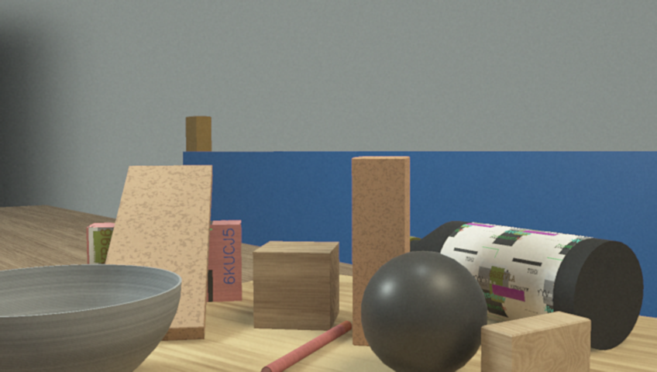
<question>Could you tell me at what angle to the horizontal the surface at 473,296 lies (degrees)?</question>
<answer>64</answer>
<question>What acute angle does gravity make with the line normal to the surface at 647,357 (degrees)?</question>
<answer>0</answer>
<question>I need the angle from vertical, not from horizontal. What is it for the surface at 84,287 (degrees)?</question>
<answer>16</answer>
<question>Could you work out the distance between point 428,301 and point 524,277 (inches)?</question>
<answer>4.5</answer>
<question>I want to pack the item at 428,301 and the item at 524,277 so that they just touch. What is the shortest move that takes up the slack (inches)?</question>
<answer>2.2</answer>
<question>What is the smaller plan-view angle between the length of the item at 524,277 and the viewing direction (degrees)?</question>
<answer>32</answer>
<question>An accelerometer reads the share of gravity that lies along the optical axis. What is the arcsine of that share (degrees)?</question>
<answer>3</answer>
